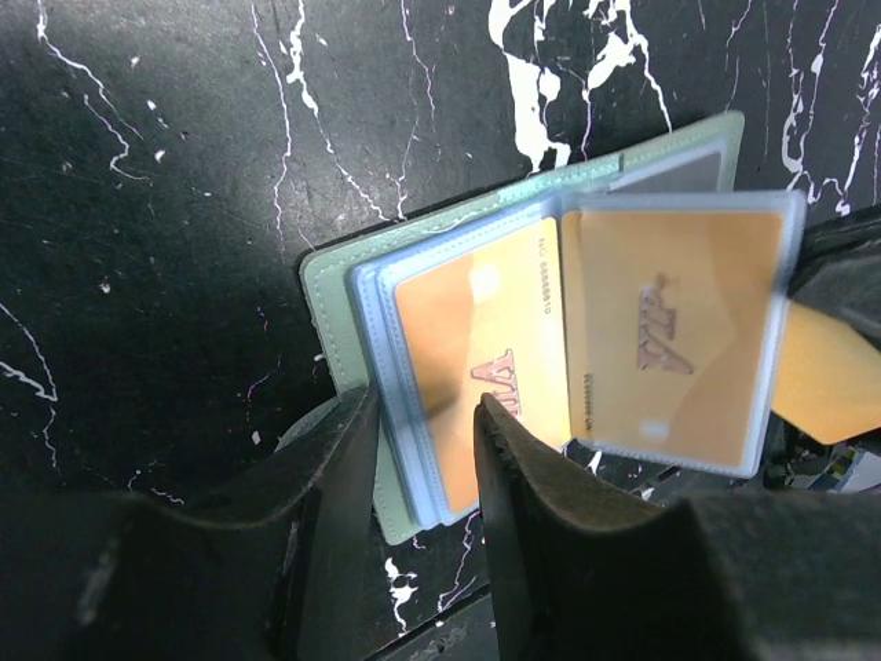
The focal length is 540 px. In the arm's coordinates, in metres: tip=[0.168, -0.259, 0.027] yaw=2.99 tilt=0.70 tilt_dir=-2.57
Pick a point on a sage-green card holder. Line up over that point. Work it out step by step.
Sage-green card holder: at (693, 159)
Where the gripper would land: (419, 398)
Offset right in the picture ~ 0.112 m
Offset up in the picture ~ 0.058 m
Picture right, in the arm's axes = (cos(yaw), sin(yaw)) = (cos(2.99), sin(2.99)) = (-0.989, 0.151)
Picture up, in the arm's axes = (-sin(yaw), cos(yaw)) = (-0.151, -0.989)
Move = offset right * picture right + offset up * picture up = 0.112 * (-0.989, 0.151) + 0.058 * (-0.151, -0.989) = (-0.120, -0.040) m
New position = tip + move = (0.168, -0.259) + (-0.120, -0.040) = (0.048, -0.299) m
Length of the move = sqrt((-0.120)**2 + (-0.040)**2) = 0.126 m
Already lined up (within 0.02 m)? 0.126 >= 0.02, so no
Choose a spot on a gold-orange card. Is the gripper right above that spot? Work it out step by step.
Gold-orange card: at (482, 316)
Where the gripper would land: (419, 398)
Offset right in the picture ~ 0.020 m
Offset up in the picture ~ 0.021 m
Picture right, in the arm's axes = (cos(yaw), sin(yaw)) = (cos(2.99), sin(2.99)) = (-0.989, 0.151)
Picture up, in the arm's axes = (-sin(yaw), cos(yaw)) = (-0.151, -0.989)
Move = offset right * picture right + offset up * picture up = 0.020 * (-0.989, 0.151) + 0.021 * (-0.151, -0.989) = (-0.023, -0.018) m
New position = tip + move = (0.168, -0.259) + (-0.023, -0.018) = (0.145, -0.277) m
Length of the move = sqrt((-0.023)**2 + (-0.018)**2) = 0.029 m
Lined up (within 0.02 m)? 0.029 >= 0.02, so no
